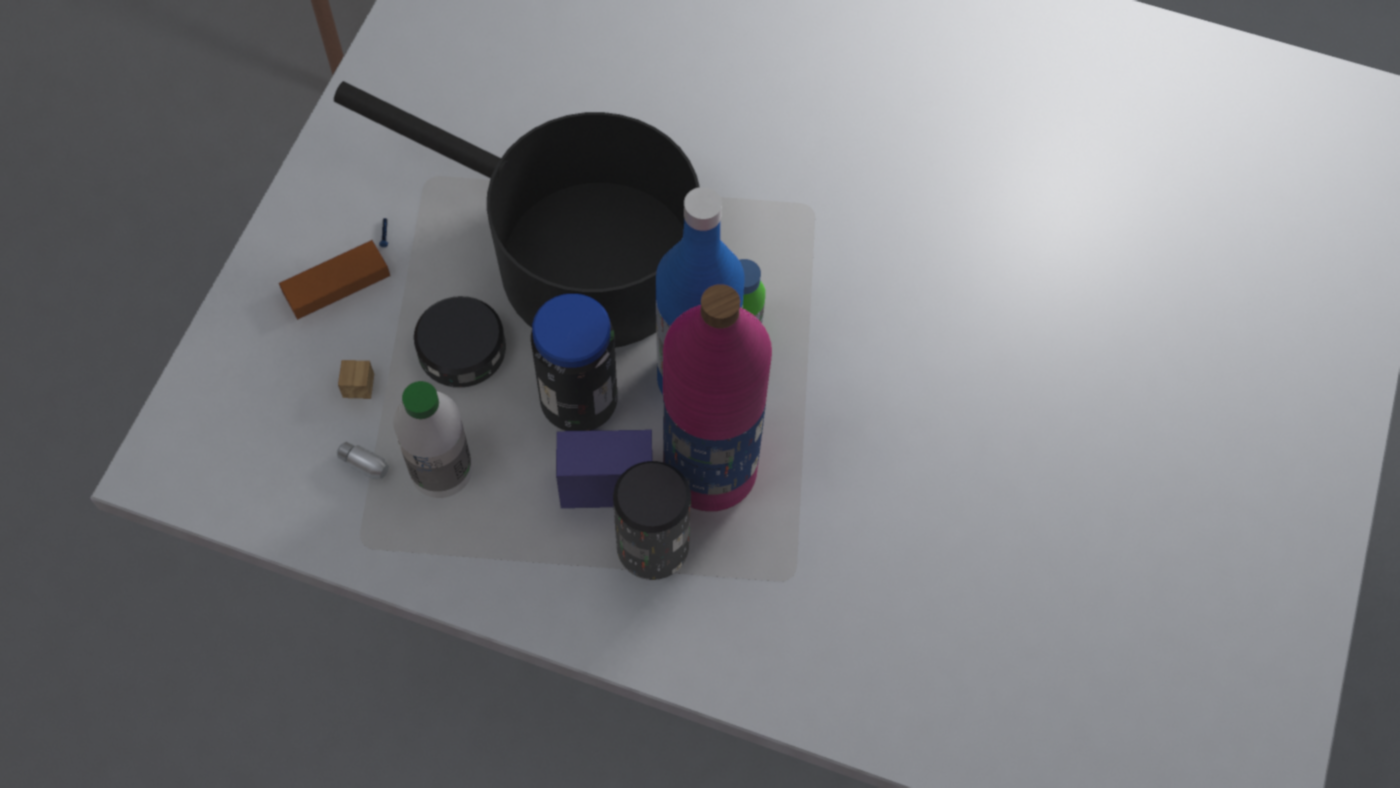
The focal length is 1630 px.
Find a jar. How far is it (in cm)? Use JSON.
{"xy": [575, 362], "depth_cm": 140.8}
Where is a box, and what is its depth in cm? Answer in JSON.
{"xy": [596, 464], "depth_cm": 143.7}
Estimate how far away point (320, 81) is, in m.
2.848
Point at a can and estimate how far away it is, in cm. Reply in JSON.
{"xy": [460, 341], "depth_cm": 153.5}
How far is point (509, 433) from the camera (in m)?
1.531
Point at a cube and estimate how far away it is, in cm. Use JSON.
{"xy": [356, 379], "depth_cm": 152.4}
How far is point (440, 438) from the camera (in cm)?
140.5
